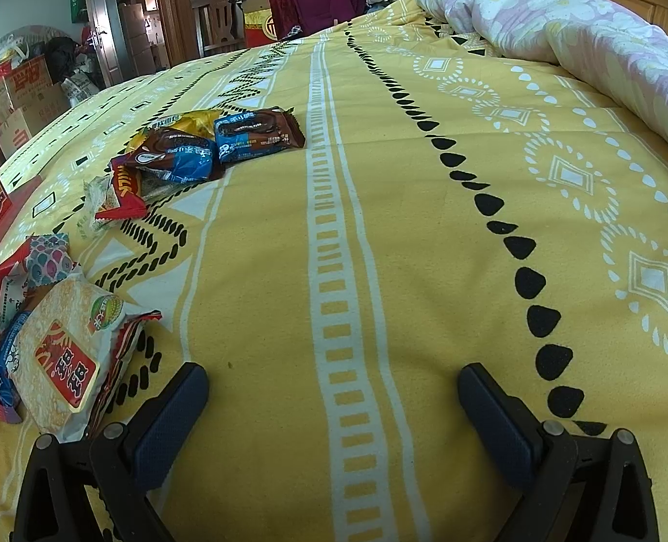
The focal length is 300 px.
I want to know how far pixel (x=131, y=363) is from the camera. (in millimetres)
It's 98 mm away.
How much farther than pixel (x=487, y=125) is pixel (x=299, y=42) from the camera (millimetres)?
Around 520 mm, I think.
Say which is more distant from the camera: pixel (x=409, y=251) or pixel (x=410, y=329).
Pixel (x=409, y=251) is more distant.
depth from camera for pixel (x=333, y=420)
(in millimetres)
Pixel (x=333, y=420) sits about 82 mm away.
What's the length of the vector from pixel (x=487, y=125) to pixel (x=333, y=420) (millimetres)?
The distance is about 251 mm.
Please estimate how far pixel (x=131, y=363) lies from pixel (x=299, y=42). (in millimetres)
Around 989 mm, point to point.
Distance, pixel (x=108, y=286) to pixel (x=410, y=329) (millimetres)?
Roughly 152 mm in a straight line.
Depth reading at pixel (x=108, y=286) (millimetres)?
Approximately 128 mm.
